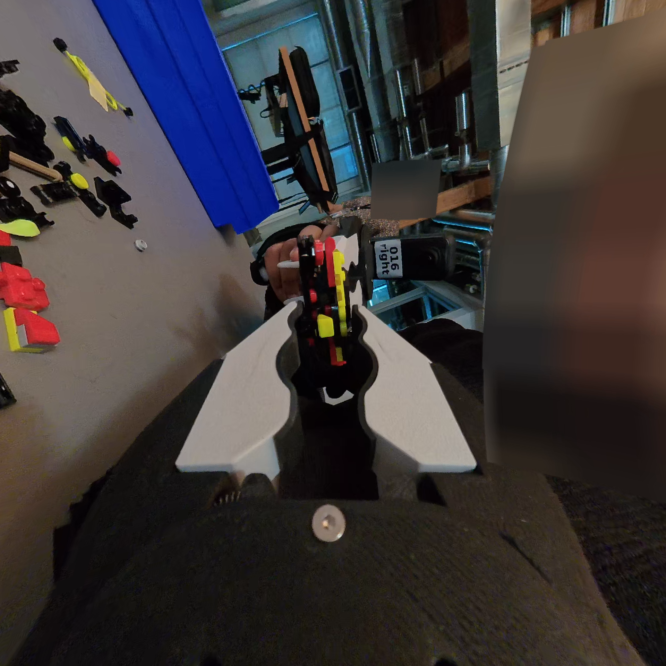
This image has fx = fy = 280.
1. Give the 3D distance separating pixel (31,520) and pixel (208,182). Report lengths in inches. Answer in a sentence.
I'd say 16.0 in.
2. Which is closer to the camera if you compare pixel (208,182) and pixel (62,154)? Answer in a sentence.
That's pixel (62,154).
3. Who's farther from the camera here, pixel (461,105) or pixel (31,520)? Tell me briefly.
Looks like pixel (461,105).
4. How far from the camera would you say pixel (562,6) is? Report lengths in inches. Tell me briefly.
86.0 in, roughly.
